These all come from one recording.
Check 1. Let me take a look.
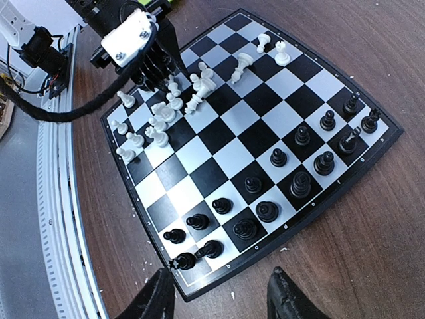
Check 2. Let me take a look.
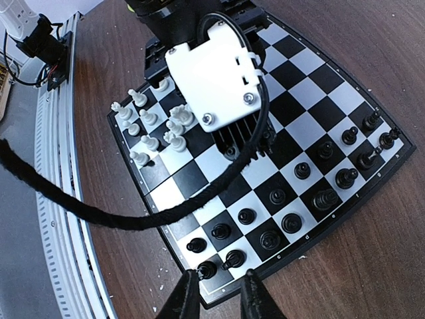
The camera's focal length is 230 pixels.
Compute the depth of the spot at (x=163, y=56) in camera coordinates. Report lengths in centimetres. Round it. 16
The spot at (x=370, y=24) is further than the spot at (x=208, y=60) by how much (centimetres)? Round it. 11
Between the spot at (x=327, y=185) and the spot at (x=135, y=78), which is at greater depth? spot at (x=135, y=78)
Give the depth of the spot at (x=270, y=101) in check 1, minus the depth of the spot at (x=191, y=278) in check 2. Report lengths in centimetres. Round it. 15
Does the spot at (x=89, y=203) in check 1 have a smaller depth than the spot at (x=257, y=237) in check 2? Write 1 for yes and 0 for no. 0
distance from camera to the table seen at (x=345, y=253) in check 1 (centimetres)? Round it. 17
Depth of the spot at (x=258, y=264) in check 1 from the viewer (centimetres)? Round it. 20
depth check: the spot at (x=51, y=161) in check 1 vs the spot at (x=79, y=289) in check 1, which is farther spot at (x=51, y=161) in check 1
